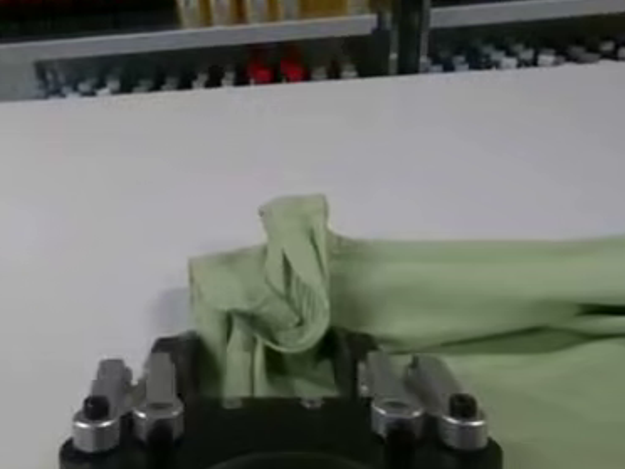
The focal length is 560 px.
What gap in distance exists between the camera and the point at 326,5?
1.195 m

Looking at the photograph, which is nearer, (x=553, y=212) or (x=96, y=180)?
(x=553, y=212)

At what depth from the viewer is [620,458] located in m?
0.259

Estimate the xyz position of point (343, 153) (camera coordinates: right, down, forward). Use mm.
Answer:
(22, -60, 419)

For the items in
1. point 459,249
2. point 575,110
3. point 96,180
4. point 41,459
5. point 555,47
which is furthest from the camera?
point 555,47

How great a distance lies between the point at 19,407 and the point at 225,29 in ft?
3.503

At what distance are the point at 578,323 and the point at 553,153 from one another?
0.167 meters

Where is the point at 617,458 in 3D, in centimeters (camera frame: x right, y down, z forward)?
(12.8, 9.4, 26.0)

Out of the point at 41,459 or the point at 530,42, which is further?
the point at 530,42

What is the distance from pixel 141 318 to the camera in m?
0.270

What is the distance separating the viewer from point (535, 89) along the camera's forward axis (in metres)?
0.515

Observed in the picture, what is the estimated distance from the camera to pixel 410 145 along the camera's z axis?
42.7 cm

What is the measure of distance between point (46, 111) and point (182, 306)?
0.338 metres

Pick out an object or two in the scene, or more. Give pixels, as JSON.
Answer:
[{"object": "shirt", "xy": [278, 283]}]

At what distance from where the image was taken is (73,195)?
1.230ft

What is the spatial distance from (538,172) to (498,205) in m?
0.056

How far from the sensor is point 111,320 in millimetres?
268

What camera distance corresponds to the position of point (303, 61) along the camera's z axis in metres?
1.395
